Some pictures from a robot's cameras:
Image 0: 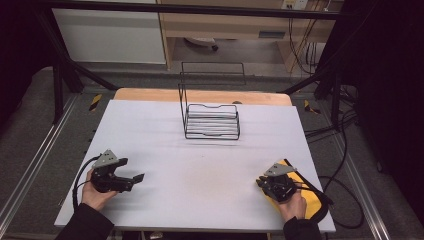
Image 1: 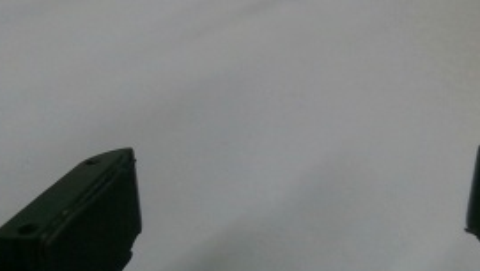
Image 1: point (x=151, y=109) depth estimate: 177 mm
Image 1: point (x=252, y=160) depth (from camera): 163 mm
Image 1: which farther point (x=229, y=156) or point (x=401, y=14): point (x=401, y=14)
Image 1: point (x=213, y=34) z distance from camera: 210 mm
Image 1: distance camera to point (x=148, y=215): 146 mm
